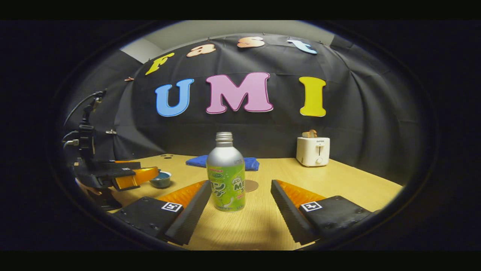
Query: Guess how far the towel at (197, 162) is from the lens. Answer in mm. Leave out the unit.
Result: 560
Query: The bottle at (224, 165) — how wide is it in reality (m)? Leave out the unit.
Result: 0.064
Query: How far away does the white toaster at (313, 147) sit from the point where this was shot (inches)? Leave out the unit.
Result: 17.5
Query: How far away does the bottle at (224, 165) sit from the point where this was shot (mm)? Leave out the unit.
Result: 180
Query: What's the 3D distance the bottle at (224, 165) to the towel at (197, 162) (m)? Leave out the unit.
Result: 0.434
